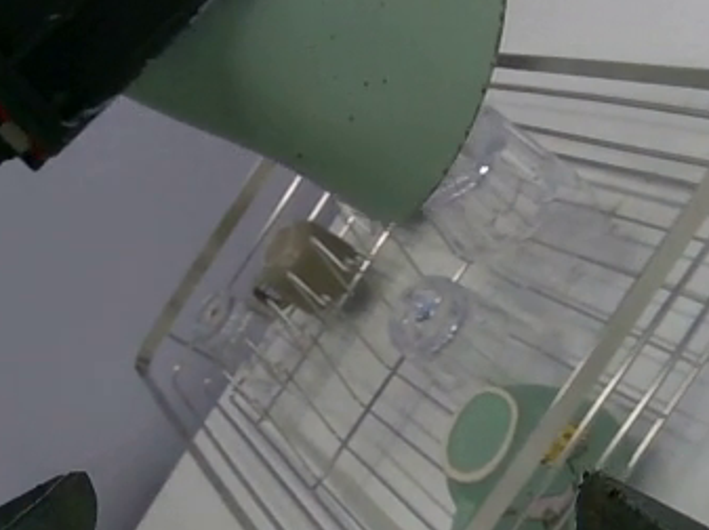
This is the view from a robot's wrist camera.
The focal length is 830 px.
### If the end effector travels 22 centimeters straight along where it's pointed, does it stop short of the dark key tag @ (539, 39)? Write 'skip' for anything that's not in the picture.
skip

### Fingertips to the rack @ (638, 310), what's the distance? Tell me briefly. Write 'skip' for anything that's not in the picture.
About 23.1 centimeters straight-line.

